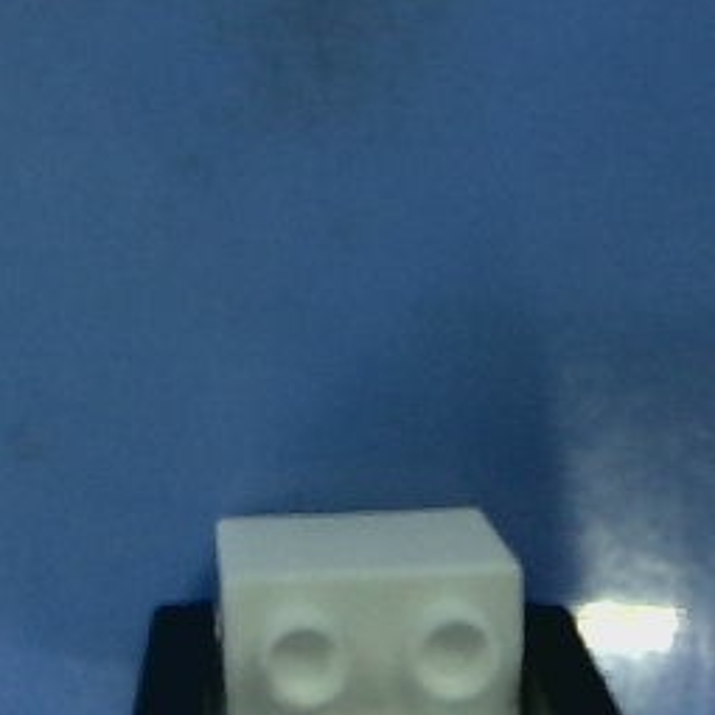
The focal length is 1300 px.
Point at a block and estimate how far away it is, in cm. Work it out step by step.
Position in the image: (368, 621)
Edges: (225, 691), (516, 681)
Size in pixels = √((516 - 225)² + (691 - 681)²) = 291 px
Real size ≈ 3.1 cm
Depth = focal length · real size / size in pixels = 1300 · 3.1 / 291 = 13.8 cm
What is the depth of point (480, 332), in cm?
15.2
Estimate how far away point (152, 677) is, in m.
0.138
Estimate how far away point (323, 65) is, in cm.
14.8
